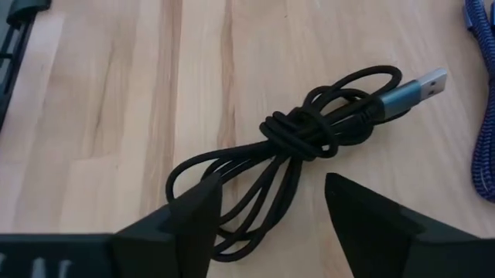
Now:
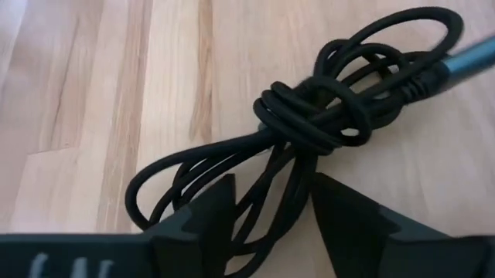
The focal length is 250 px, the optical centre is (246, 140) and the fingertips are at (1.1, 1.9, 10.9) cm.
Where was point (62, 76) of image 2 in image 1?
[100, 93]
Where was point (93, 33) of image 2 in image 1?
[127, 57]
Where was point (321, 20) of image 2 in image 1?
[321, 58]
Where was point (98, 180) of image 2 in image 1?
[139, 181]
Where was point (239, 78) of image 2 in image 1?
[257, 100]
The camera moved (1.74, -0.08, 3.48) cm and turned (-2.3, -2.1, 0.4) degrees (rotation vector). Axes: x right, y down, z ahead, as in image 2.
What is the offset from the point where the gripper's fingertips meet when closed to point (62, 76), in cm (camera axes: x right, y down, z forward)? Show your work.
In image 1: (100, 93)
Lens distortion: small
Corrected for the turn = (100, 93) rotated by (2.3, 2.1, -0.4) degrees = (111, 85)
Disparity in x = 111 - 62 = 49 px
Pixels from centre = 111 - 246 = -135 px
Depth = (focal length * move right - pixels from centre * move ahead) / disparity = (250 * 1.74 - (-135) * 3.48) / 49 = (435 - (-469.8)) / 49 = 904.8 / 49 = 18.5 cm
Right of the camera ≈ -13.8 cm
Down from the camera ≈ -4.8 cm
Offset = (right, down, depth) - fingertips = (-13.8, -4.8, 18.5) - (1.1, 1.9, 10.9) = (-14.9, -6.7, 7.6) cm
If I closed now, would that point be between the fingertips? no
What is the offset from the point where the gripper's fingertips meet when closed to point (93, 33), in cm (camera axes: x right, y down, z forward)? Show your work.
In image 1: (127, 57)
Lens distortion: small
Corrected for the turn = (127, 57) rotated by (2.3, 2.1, -0.4) degrees = (136, 48)
Disparity in x = 136 - 93 = 43 px
Pixels from centre = 136 - 246 = -110 px
Depth = (focal length * move right - pixels from centre * move ahead) / disparity = (250 * 1.74 - (-110) * 3.48) / 43 = (435 - (-382.8)) / 43 = 817.8 / 43 = 19.0 cm
Right of the camera ≈ -11.8 cm
Down from the camera ≈ -8.2 cm
Offset = (right, down, depth) - fingertips = (-11.8, -8.2, 19.0) - (1.1, 1.9, 10.9) = (-12.9, -10.1, 8.1) cm
If I closed now, would that point be between the fingertips? no
